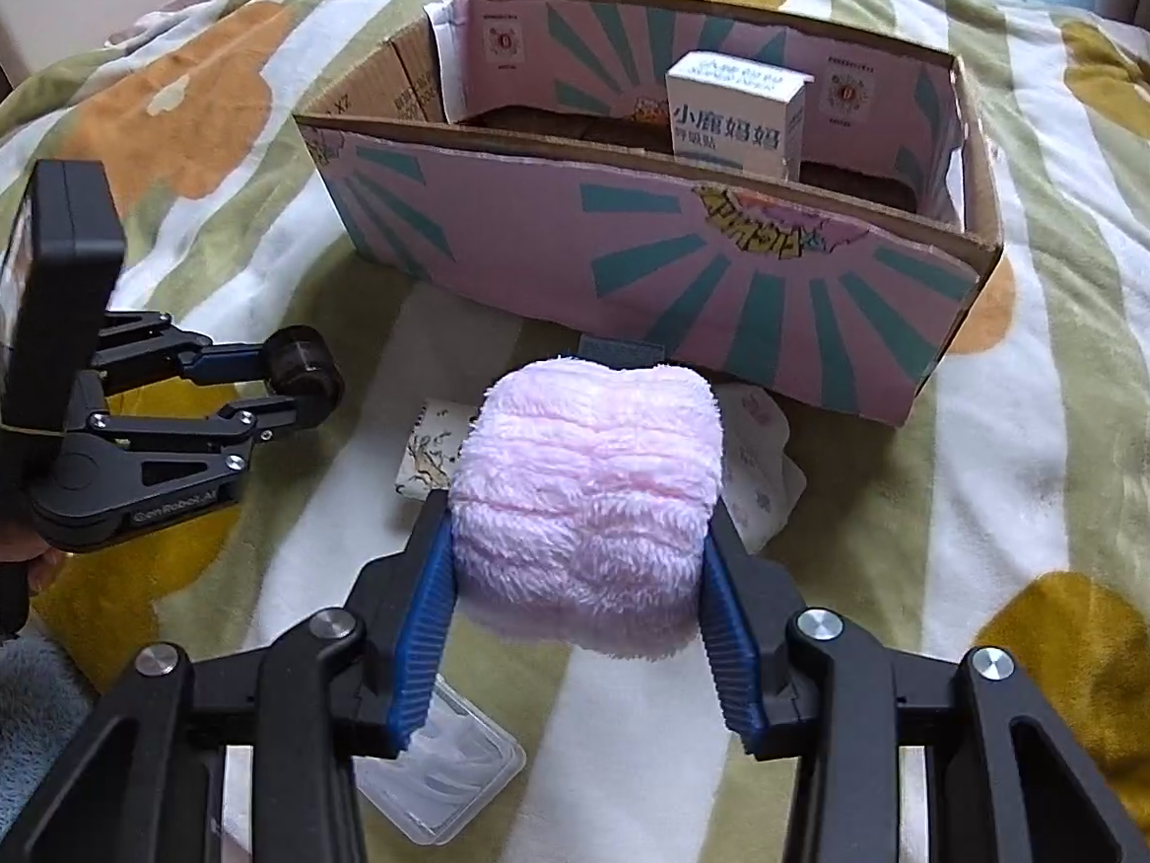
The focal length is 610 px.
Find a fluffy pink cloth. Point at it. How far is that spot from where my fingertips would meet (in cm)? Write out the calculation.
Where the fingertips would meet: at (573, 523), depth ~ 12.9 cm
Fluffy pink cloth: at (588, 476), depth ~ 10.9 cm
Forward = object depth - fingertip depth = 10.9 - 12.9 = -2.0 cm
Right of the fingertips ~ 0.3 cm
Down from the fingertips ~ -1.5 cm
Total distance = sqrt(forward**2 + right**2 + down**2) = sqrt((-2.0)**2 + 0.3**2 + (-1.5)**2) = 2.5 cm
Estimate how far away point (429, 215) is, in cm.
27.8
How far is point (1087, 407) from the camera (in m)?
0.211
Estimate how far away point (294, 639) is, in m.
0.070
